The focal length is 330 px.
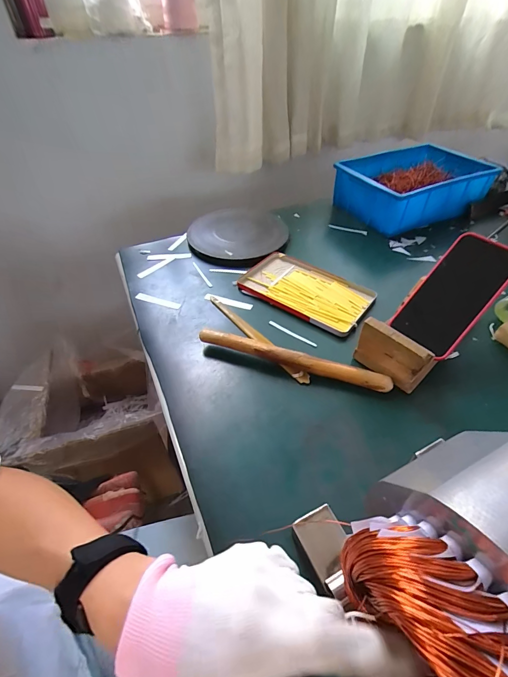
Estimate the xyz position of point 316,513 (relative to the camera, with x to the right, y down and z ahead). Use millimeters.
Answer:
(55, 153, 285)

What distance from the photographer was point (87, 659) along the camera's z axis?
354mm

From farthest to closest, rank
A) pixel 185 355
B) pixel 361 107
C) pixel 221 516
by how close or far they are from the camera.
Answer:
pixel 361 107 > pixel 185 355 > pixel 221 516

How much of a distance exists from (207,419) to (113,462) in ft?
1.489

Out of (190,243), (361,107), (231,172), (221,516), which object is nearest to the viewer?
(221,516)

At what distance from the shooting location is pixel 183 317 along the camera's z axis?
496 millimetres

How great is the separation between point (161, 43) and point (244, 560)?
90.4 centimetres

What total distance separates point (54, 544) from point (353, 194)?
0.726m

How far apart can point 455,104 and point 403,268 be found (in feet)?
2.912

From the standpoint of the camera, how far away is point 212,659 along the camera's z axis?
0.546ft

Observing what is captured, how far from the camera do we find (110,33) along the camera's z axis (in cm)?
65.5

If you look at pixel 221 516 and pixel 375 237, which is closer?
pixel 221 516

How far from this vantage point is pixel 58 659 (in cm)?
32.1

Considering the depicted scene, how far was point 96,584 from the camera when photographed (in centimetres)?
20.7

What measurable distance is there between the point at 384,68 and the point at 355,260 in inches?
29.01

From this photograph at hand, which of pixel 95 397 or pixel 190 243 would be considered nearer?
pixel 190 243

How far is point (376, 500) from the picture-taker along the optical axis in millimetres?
206

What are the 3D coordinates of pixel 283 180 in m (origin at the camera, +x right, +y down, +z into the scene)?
(0.091, -0.490, 1.030)

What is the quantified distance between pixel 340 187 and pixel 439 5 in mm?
787

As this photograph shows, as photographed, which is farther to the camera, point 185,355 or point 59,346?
point 59,346

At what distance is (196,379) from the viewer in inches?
16.25

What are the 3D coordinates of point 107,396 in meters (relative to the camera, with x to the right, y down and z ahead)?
(-0.461, 0.183, 1.032)

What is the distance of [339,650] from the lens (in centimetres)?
15.5
